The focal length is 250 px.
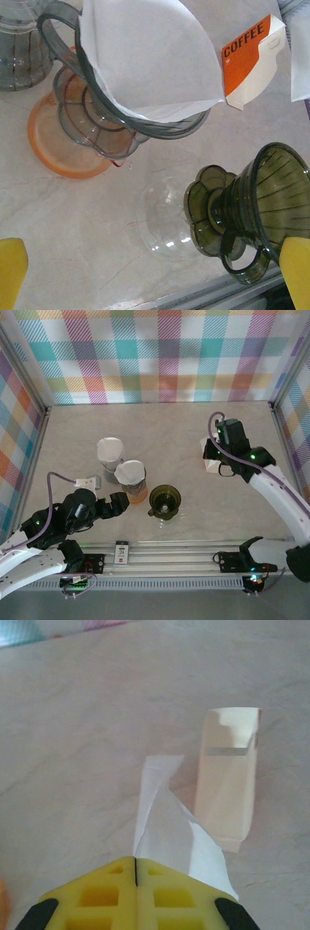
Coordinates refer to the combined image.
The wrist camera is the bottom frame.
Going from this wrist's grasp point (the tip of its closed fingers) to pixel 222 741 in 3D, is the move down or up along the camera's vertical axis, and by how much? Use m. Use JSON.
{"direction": "up", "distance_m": 0.071}

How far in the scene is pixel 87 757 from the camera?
0.396 metres

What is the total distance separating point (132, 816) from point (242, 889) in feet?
0.528

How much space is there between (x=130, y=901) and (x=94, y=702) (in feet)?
1.357

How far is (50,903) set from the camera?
0.059 metres

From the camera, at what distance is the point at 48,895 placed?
0.063 meters

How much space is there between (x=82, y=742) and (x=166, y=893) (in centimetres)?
36.8

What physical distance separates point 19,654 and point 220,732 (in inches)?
18.53

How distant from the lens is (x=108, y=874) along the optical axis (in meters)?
0.075

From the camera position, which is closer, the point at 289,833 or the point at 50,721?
the point at 289,833

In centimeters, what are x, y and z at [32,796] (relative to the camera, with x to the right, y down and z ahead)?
(-19.4, 3.4, 38.7)

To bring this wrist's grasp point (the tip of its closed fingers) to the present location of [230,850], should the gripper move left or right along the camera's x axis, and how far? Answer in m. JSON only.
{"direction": "right", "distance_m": 0.098}

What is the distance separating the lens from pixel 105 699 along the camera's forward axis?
43.0 centimetres

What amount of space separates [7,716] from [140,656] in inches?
10.63

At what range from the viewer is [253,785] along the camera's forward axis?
0.342 m

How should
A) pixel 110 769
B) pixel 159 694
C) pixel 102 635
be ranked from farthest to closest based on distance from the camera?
pixel 102 635 > pixel 159 694 > pixel 110 769

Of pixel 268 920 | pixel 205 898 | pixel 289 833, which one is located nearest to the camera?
pixel 205 898

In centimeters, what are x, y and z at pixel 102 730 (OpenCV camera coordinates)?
(-8.5, -7.2, 40.9)

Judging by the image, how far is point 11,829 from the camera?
0.372m

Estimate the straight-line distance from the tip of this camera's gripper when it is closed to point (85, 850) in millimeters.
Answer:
277

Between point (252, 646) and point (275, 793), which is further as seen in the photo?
point (252, 646)

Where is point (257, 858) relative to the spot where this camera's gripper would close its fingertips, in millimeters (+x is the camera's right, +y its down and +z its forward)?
(129, 64, 220)

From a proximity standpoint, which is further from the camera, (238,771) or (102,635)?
(102,635)

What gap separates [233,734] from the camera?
0.268 metres

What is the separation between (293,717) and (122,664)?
0.288m

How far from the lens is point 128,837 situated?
0.343 metres

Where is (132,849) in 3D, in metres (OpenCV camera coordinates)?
(-0.031, 0.100, 0.337)
